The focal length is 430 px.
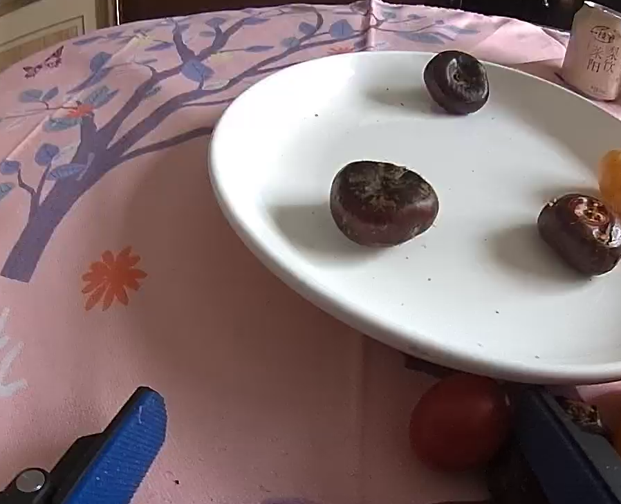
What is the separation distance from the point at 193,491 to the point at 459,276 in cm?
12.3

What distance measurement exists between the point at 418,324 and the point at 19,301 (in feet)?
0.571

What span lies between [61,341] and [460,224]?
0.178 metres

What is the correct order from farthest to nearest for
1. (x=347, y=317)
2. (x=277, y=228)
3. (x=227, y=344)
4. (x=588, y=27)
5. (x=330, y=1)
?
(x=330, y=1) → (x=588, y=27) → (x=277, y=228) → (x=227, y=344) → (x=347, y=317)

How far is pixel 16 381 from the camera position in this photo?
0.135 m

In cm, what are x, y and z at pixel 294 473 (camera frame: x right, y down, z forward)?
(-0.6, 6.7, 11.7)

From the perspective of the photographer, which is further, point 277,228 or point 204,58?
point 204,58

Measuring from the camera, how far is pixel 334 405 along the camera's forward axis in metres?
0.133

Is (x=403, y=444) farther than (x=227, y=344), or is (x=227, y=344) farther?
(x=227, y=344)

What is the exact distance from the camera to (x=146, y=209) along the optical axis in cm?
20.2

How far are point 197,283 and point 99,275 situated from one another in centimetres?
4.8

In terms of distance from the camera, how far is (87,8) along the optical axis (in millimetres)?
842

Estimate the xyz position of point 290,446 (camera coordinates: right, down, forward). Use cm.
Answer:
(-0.7, 6.0, 12.3)

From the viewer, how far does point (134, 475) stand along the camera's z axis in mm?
89

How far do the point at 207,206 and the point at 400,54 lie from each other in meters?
0.177

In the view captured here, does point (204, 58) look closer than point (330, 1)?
Yes

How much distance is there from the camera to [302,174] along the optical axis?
207mm

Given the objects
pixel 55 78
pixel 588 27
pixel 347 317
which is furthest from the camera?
pixel 55 78

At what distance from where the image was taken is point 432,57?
276 millimetres

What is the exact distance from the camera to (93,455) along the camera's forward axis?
0.076 m

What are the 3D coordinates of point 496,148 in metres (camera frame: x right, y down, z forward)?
(0.110, -0.063, 0.233)

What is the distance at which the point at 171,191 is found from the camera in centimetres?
21.1

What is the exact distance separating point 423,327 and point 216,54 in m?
0.330
